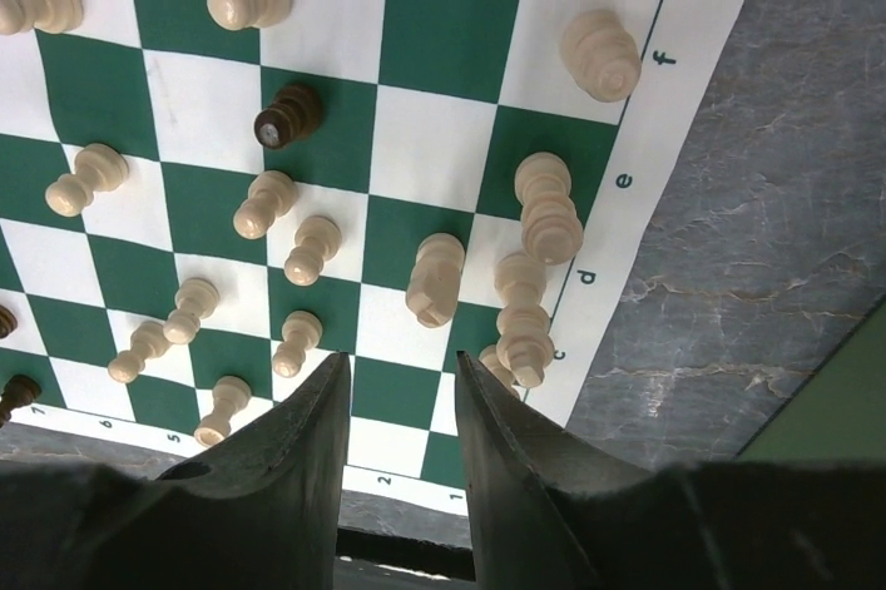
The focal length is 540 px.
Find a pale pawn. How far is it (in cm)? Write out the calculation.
Location: (103, 169)
Edges: (56, 212), (116, 152)
Size in pixels = √((116 - 56)² + (212 - 152)²) = 85 px
True size ≈ 2.9 cm
Depth = focal length × true size / size in pixels = 540 × 2.9 / 85 = 18.4 cm
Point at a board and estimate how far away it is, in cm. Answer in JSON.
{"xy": [439, 75], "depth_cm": 16.1}
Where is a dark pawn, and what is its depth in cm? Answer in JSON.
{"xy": [291, 119], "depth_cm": 15.2}
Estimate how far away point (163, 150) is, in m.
0.186
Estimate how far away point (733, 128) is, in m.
0.159
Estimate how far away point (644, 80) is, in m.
0.154
